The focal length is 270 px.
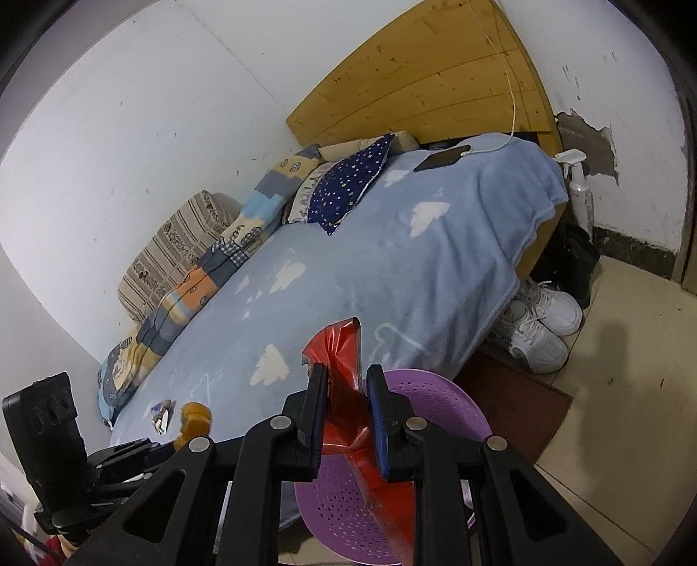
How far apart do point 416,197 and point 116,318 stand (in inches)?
66.26

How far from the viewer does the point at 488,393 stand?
0.416 metres

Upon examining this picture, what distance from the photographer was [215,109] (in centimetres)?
108.1

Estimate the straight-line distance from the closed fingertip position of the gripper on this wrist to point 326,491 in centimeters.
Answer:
23.4

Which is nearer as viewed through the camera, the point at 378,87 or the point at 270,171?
the point at 378,87

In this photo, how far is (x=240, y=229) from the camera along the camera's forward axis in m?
1.024

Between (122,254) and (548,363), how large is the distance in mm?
1833

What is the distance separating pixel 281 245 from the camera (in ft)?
3.000

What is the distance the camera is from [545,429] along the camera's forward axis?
303 millimetres

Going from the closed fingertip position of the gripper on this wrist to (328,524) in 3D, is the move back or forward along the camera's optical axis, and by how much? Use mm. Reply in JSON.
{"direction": "forward", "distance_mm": 80}

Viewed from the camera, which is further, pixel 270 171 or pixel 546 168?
pixel 270 171

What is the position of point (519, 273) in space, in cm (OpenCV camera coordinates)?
(30.0, -4.4, 38.0)

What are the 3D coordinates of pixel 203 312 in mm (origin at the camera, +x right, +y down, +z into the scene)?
(-575, 53, 994)

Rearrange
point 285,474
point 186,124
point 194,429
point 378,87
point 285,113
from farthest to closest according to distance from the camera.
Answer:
point 285,113 > point 186,124 > point 378,87 > point 194,429 > point 285,474

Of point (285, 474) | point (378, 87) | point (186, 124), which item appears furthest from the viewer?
point (186, 124)

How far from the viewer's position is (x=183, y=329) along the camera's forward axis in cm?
104.5

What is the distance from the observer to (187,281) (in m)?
1.027

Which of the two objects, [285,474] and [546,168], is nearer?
[285,474]

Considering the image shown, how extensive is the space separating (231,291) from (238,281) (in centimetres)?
5.1

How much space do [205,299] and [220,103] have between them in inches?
43.43

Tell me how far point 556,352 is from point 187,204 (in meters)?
1.538

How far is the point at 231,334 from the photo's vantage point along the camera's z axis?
64.6 cm

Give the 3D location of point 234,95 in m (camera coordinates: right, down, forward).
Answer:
(-0.617, -1.163, 1.090)

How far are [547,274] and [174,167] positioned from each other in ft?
5.408

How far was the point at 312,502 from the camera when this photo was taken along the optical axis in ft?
0.758

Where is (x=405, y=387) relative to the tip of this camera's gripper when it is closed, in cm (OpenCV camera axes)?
(6.9, 6.2, 15.2)

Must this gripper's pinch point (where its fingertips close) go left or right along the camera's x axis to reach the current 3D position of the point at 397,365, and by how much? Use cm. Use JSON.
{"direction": "right", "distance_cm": 6.8}
